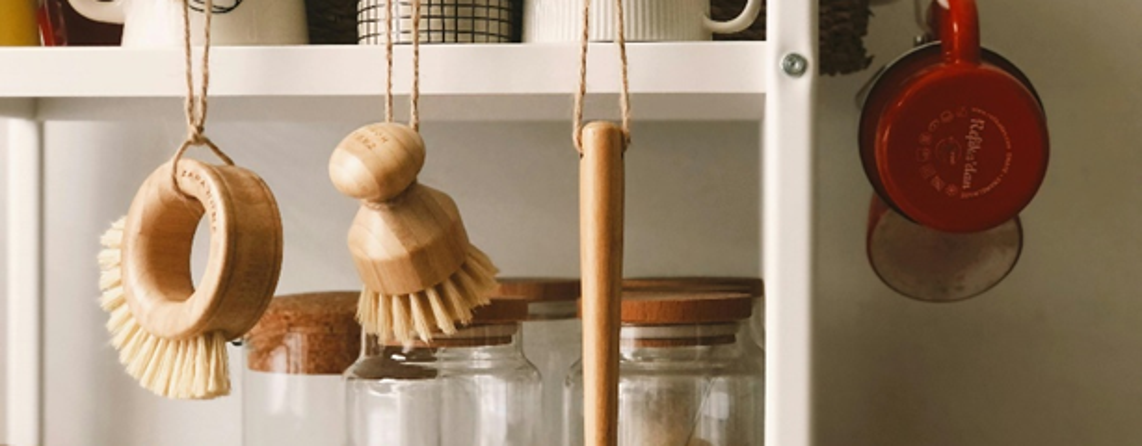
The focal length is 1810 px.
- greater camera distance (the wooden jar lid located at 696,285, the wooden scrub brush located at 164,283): The wooden jar lid
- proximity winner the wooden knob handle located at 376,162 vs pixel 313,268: The wooden knob handle located at 376,162
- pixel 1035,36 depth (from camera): 103.2 centimetres
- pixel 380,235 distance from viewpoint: 76.2 centimetres
